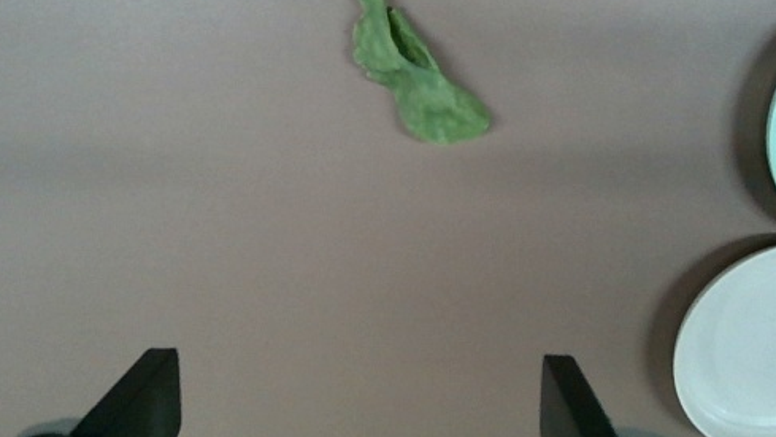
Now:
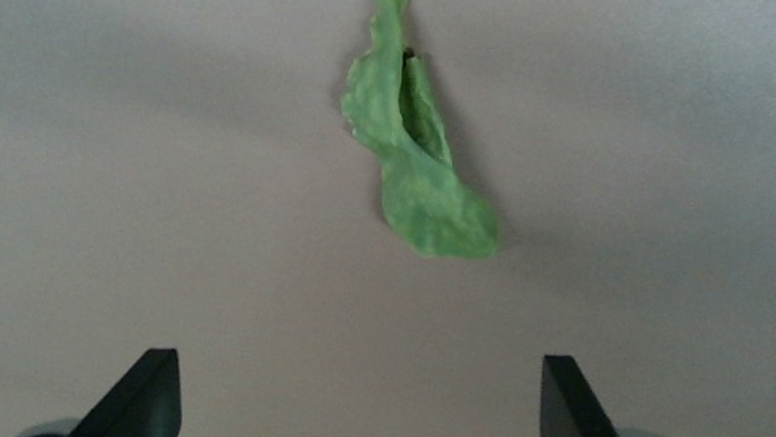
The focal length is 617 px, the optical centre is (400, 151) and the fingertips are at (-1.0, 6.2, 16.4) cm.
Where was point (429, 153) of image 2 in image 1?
[422, 67]
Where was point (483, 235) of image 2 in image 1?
[475, 115]
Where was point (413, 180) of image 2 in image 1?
[416, 90]
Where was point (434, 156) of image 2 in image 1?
[425, 68]
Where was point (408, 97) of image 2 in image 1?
[397, 36]
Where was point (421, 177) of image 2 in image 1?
[421, 85]
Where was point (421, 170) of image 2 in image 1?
[420, 80]
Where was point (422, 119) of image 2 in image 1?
[411, 48]
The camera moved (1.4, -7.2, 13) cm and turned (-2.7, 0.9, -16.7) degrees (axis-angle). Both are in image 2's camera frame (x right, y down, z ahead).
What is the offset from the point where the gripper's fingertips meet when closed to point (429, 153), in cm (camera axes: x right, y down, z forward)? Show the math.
Same point in image 1: (422, 67)
Lens distortion: small
Without the rotation = (422, 67) rotated by (2.7, -0.9, 16.7) degrees = (440, 46)
Shift in y = 46 - 153 = -107 px
Pixels from centre = 46 - 151 = -105 px
Depth = (focal length * move down - pixels from centre * move ahead) / shift = (617 * (-7.2) - (-105) * 13) / (-107) = (-4442.4 - (-1365)) / (-107) = -3077.4 / (-107) = 28.8 cm
Right of the camera = (x - centre x) * depth / focal length = (429 - 400) * 28.8 / 617 = 1.4 cm
Down from the camera = (y - centre y) * depth / focal length = (153 - 151) * 28.8 / 617 = 0.1 cm
Offset = (right, down, depth) - fingertips = (1.4, 0.1, 28.8) - (-1.0, 6.2, 16.4) = (2.4, -6.1, 12.4) cm
Is that point where the fingertips would close? no
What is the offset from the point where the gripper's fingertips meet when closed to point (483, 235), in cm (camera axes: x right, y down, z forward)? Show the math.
Same point in image 1: (475, 115)
Lens distortion: small
Without the rotation = (475, 115) rotated by (2.7, -0.9, 16.7) degrees = (477, 108)
Shift in y = 108 - 235 = -127 px
Pixels from centre = 108 - 151 = -43 px
Depth = (focal length * move down - pixels from centre * move ahead) / shift = (617 * (-7.2) - (-43) * 13) / (-127) = (-4442.4 - (-559)) / (-127) = -3883.4 / (-127) = 30.6 cm
Right of the camera = (x - centre x) * depth / focal length = (483 - 400) * 30.6 / 617 = 4.1 cm
Down from the camera = (y - centre y) * depth / focal length = (235 - 151) * 30.6 / 617 = 4.2 cm
Offset = (right, down, depth) - fingertips = (4.1, 4.2, 30.6) - (-1.0, 6.2, 16.4) = (5.1, -2.0, 14.2) cm
Is that point where the fingertips would close? no
